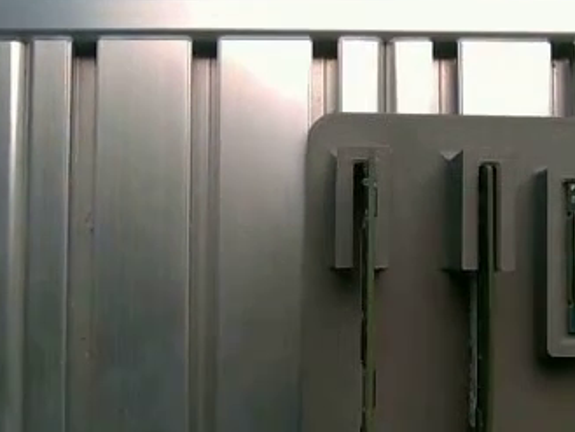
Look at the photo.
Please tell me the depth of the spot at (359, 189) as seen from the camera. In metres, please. 0.200 m
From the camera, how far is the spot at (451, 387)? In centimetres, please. 21.1 cm
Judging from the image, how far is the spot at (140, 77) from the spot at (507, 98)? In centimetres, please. 12.2 cm
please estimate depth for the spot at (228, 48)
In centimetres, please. 23.1 cm
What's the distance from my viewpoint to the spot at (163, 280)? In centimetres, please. 22.7 cm
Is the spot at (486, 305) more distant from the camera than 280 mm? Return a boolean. False
